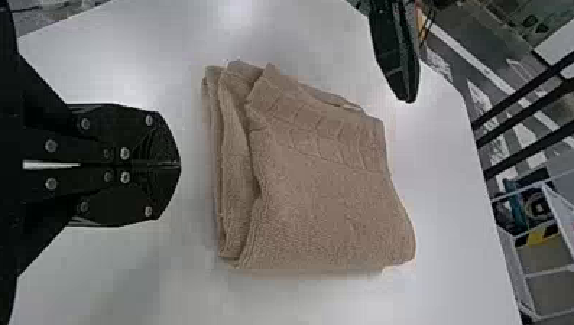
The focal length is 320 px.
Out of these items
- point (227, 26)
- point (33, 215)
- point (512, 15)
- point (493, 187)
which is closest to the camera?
point (33, 215)

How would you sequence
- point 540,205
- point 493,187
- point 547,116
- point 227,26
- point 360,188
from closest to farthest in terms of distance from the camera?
point 360,188 < point 227,26 < point 540,205 < point 493,187 < point 547,116

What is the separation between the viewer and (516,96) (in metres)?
1.813

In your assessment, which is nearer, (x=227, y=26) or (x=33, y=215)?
(x=33, y=215)

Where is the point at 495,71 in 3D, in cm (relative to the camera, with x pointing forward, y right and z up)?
(556.4, 370.1, 162.1)

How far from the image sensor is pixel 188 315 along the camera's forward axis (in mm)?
200

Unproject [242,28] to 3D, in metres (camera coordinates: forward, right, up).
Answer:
(0.425, -0.061, 0.183)

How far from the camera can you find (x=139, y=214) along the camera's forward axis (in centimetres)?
15.9

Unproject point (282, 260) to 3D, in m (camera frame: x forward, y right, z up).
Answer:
(0.231, -0.003, -0.073)

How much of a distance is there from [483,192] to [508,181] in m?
2.339

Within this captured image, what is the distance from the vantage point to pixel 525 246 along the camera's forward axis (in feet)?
6.687

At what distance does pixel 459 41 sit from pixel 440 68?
2098 millimetres

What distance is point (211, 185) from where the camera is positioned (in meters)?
0.263

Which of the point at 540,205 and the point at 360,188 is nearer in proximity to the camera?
the point at 360,188

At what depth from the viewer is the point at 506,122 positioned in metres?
2.143

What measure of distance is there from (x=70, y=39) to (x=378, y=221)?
1.046 ft

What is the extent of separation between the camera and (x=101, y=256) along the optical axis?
0.633 ft

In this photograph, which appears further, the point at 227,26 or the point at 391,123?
the point at 391,123

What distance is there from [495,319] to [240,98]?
1.230ft

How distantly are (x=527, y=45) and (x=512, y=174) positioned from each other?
6881mm

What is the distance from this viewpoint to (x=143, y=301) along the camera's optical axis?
19.2 cm

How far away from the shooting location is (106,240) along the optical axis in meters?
0.199

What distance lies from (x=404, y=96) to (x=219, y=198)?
23.3 centimetres
